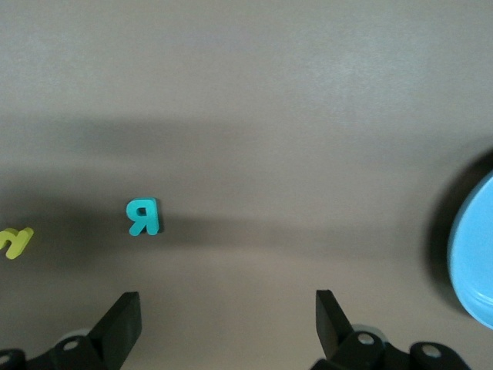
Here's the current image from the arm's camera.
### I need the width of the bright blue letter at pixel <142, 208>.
2.6 centimetres

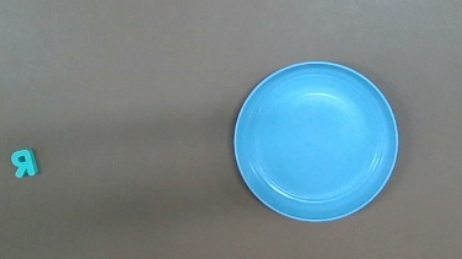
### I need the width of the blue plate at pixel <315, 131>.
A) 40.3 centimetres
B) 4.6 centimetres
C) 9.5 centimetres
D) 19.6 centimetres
D

